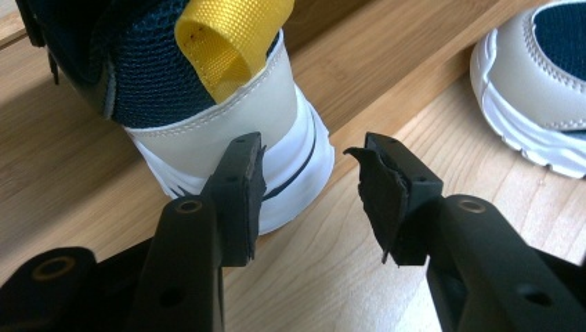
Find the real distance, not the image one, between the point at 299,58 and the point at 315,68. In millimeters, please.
13mm
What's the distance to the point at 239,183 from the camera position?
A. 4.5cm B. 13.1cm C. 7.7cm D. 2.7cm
C. 7.7cm
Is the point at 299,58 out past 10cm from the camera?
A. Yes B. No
A. Yes
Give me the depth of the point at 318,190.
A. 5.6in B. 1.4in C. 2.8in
A. 5.6in
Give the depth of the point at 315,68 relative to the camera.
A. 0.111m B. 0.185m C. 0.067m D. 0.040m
B. 0.185m
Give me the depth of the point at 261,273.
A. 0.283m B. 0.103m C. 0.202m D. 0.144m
D. 0.144m
